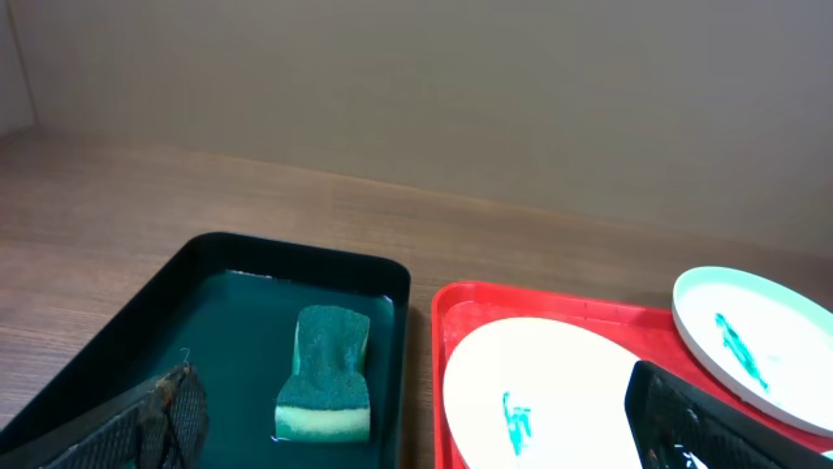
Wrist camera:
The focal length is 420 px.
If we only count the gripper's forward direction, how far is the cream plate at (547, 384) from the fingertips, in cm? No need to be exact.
17
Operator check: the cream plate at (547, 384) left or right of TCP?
right
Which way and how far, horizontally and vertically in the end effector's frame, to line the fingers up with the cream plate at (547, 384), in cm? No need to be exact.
right 10 / down 17
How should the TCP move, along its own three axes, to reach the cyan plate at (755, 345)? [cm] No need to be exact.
right 32 / down 19 / forward 24
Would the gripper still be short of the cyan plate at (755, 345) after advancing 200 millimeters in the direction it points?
yep
